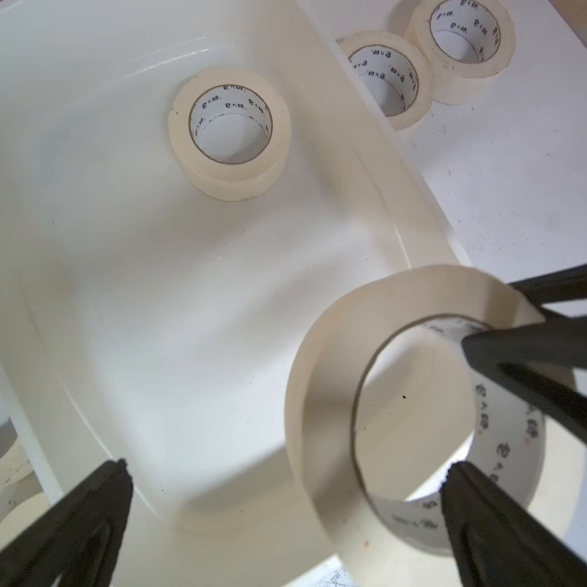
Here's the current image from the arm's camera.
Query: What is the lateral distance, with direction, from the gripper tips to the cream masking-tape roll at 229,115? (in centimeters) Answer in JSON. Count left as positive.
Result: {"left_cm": 6.3}
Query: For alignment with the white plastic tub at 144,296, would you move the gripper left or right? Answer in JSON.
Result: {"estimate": "left"}
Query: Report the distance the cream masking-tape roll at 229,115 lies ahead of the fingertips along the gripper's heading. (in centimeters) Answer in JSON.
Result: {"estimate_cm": 33.6}
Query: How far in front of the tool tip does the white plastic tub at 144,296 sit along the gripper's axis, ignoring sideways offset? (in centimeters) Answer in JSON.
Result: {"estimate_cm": 21.7}
